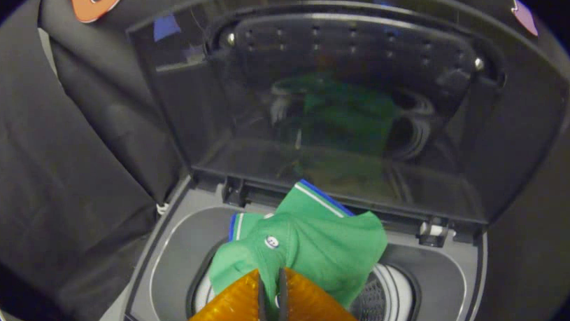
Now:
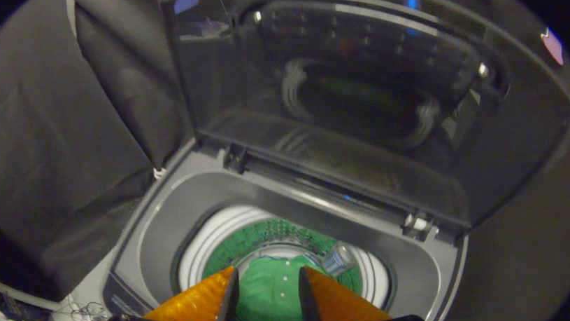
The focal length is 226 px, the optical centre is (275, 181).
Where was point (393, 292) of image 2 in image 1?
[418, 302]
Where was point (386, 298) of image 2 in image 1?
[411, 310]
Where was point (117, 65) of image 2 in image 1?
[104, 103]
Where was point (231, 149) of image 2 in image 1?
[229, 182]
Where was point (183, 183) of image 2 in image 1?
[185, 221]
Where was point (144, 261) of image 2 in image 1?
[157, 297]
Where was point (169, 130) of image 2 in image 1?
[166, 165]
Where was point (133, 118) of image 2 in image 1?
[127, 155]
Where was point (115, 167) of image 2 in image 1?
[117, 205]
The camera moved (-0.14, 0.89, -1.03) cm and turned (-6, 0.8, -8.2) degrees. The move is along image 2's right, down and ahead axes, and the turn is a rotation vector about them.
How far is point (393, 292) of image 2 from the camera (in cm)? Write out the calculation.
Same point in image 1: (418, 302)
Lens distortion: too large to triangulate
Depth ≈ 20.5 cm
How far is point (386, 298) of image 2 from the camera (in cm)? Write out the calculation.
Same point in image 1: (411, 310)
Lens distortion: too large to triangulate
Depth ≈ 20.9 cm
